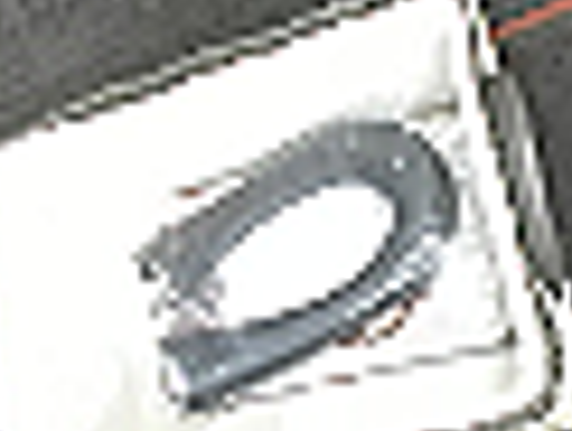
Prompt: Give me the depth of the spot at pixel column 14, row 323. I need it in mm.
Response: ~619 mm.

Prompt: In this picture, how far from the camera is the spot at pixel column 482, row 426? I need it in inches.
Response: ~17.3 in.

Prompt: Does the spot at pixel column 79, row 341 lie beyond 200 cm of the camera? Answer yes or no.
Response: No.

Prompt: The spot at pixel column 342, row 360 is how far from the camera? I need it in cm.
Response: ~60.7 cm.

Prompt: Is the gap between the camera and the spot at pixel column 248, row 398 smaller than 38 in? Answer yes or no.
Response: Yes.

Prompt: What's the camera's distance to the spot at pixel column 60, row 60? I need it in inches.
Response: ~35.0 in.

